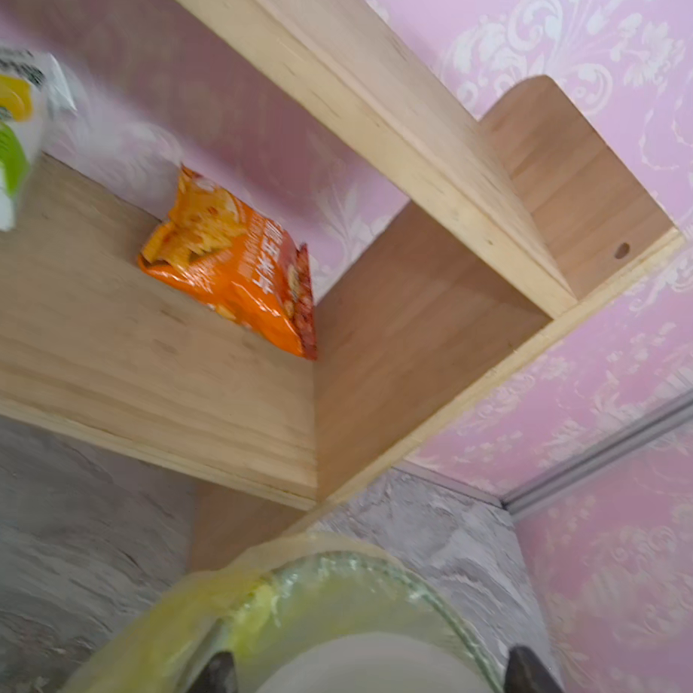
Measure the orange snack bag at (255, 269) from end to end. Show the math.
True size ≈ 13.3 cm
Edges: (167, 220), (313, 302)
Size in pixels = √((313 − 167)² + (302 − 220)²) = 167 px
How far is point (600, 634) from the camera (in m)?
0.853
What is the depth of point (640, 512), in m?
0.869
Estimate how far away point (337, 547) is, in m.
0.276
